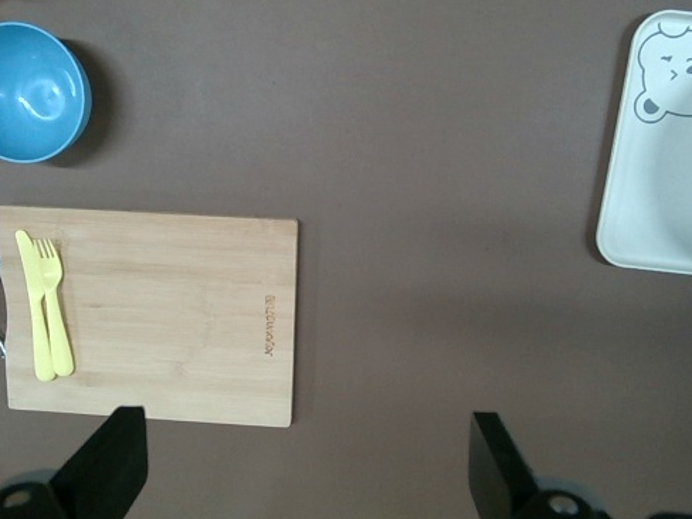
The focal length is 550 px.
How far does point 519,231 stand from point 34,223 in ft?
1.728

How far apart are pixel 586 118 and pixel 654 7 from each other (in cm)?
12.7

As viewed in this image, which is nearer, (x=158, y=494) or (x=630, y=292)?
(x=630, y=292)

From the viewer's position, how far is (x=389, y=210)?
592mm

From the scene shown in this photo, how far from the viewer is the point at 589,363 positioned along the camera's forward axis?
62.1 cm

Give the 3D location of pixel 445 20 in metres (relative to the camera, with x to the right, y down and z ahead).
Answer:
(0.102, -0.245, 0.552)

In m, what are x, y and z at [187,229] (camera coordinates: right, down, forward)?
(-0.170, -0.033, 0.589)

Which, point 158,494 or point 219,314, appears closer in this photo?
point 219,314

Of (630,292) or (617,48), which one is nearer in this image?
(617,48)

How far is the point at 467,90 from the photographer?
0.565 meters

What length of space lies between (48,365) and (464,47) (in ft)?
1.871

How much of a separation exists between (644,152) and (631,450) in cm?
33.9

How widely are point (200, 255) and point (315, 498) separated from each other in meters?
0.318

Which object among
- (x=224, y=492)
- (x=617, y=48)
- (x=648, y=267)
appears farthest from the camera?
(x=224, y=492)

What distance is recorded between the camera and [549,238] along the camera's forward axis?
59.4 centimetres

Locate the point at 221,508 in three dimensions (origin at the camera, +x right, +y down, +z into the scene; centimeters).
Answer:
(-14.8, 29.7, 66.6)

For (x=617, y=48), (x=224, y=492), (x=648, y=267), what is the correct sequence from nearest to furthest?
(x=617, y=48) → (x=648, y=267) → (x=224, y=492)

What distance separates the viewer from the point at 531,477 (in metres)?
0.121

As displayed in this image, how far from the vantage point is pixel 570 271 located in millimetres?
601

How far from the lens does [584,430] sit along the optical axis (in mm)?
637

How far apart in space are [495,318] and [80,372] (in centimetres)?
47.2

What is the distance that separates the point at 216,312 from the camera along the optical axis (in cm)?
60.7

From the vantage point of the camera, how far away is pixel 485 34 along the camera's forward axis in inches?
21.81
